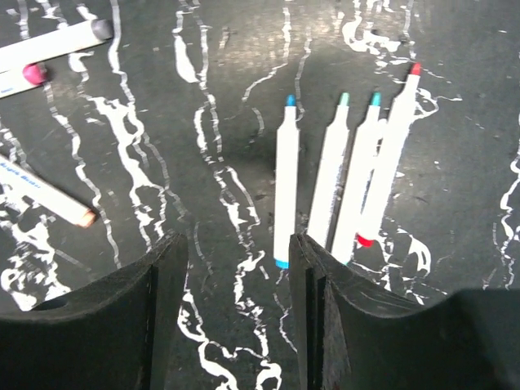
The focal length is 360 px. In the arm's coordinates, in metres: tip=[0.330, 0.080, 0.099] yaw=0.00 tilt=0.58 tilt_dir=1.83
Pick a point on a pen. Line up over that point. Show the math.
Pen: at (288, 132)
Spot straight below the gripper: (262, 184)
Offset right in the image ≈ 0.016 m
Offset up in the image ≈ 0.034 m
Image right, in the arm's axes = (cos(yaw), sin(yaw)) = (cos(0.00), sin(0.00)) = (1.000, 0.000)
Image up, in the arm's axes = (-sin(yaw), cos(yaw)) = (0.000, 1.000)
Move = offset right * image right + offset up * image up = 0.016 * (1.000, 0.000) + 0.034 * (0.000, 1.000) = (0.016, 0.034) m
Goal = tip + move = (0.330, 0.080) + (0.016, 0.034) = (0.346, 0.114) m
Distance to move = sqrt(0.016^2 + 0.034^2) = 0.038 m
Lined up before the move (within 0.02 m)? 0.038 >= 0.02, so no
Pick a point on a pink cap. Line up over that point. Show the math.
Pink cap: at (33, 71)
Spot straight below the gripper: (262, 184)
Offset right in the image ≈ -0.141 m
Offset up in the image ≈ 0.069 m
Image right, in the arm's axes = (cos(yaw), sin(yaw)) = (cos(0.00), sin(0.00)) = (1.000, 0.000)
Image up, in the arm's axes = (-sin(yaw), cos(yaw)) = (0.000, 1.000)
Move = offset right * image right + offset up * image up = -0.141 * (1.000, 0.000) + 0.069 * (0.000, 1.000) = (-0.141, 0.069) m
Goal = tip + move = (0.330, 0.080) + (-0.141, 0.069) = (0.189, 0.149) m
Distance to move = sqrt((-0.141)^2 + 0.069^2) = 0.157 m
Lined up before the move (within 0.02 m)? 0.157 >= 0.02, so no
